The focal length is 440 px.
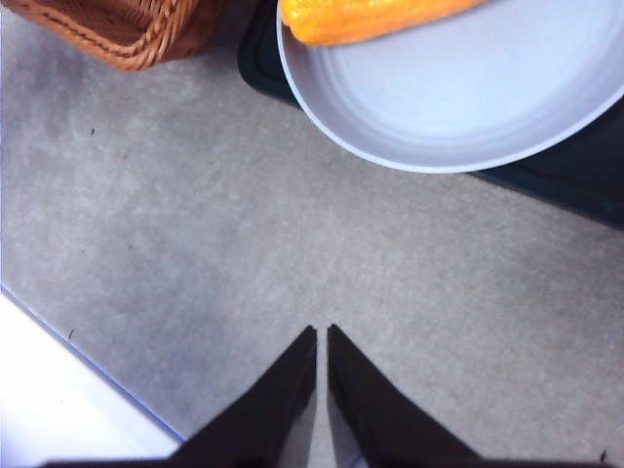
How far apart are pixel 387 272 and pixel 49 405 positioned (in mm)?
279

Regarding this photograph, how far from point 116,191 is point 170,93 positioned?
84mm

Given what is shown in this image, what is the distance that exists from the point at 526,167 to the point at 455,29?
0.287 ft

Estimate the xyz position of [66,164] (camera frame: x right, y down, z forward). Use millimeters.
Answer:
(-203, -55, 355)

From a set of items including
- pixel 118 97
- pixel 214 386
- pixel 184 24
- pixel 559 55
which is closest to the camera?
pixel 559 55

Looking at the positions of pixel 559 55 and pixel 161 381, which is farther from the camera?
pixel 161 381

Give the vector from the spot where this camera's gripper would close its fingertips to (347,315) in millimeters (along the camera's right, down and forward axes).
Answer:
(15, 19, 133)

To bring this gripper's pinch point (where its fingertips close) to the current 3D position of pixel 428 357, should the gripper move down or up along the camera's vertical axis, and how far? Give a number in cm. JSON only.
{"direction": "down", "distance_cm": 3.8}

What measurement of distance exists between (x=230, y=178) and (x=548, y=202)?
0.627 ft

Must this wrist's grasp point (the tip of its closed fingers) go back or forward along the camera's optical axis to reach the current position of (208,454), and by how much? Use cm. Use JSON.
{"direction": "back", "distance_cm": 5.8}

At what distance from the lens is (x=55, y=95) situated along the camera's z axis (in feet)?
1.211

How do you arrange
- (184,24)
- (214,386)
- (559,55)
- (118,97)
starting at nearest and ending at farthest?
(559,55), (184,24), (214,386), (118,97)

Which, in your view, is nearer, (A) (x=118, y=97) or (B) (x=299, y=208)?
(B) (x=299, y=208)

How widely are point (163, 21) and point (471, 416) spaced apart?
0.887 ft

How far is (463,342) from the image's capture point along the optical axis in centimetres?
23.2

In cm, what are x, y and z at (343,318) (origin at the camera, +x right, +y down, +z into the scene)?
(1.4, 5.0, 25.7)

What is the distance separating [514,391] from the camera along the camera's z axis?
22.0cm

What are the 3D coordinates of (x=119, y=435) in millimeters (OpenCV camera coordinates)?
(-139, 141, 306)

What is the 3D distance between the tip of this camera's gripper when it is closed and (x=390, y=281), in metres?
0.132

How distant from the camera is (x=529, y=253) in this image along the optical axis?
0.740 ft

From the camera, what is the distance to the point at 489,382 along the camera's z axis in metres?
0.225

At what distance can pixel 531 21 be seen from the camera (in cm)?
23.2

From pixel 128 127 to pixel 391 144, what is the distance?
0.684ft

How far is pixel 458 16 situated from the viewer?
0.809ft

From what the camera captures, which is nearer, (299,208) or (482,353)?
(482,353)

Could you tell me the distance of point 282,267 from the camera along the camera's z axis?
0.275 meters

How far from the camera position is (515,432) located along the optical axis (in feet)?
0.717
